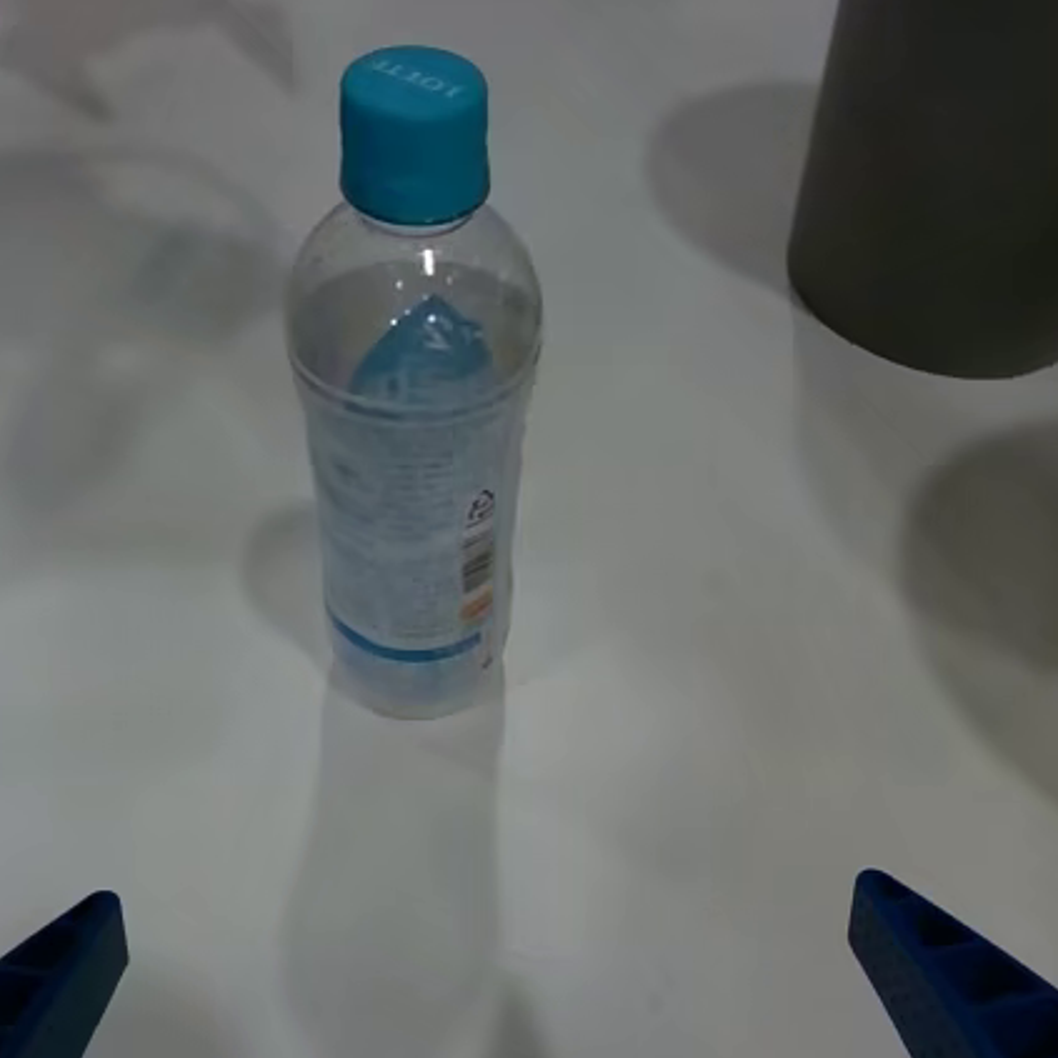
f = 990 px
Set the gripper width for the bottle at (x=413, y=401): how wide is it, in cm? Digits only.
5.9
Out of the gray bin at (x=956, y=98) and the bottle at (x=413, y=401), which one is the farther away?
gray bin
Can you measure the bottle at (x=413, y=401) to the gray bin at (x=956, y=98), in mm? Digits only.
289
